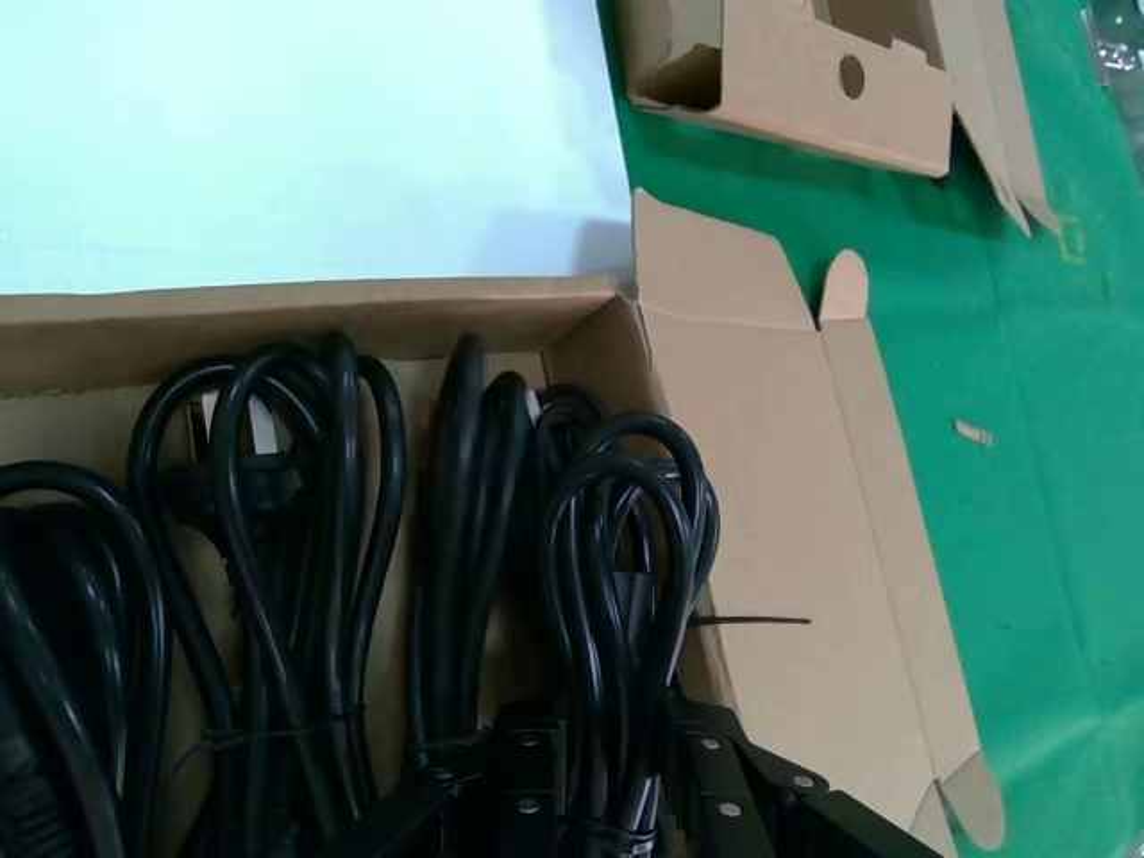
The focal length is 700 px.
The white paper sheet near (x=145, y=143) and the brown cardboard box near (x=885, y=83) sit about 31.4 cm from each other.
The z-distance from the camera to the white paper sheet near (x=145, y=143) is 20.3 cm.
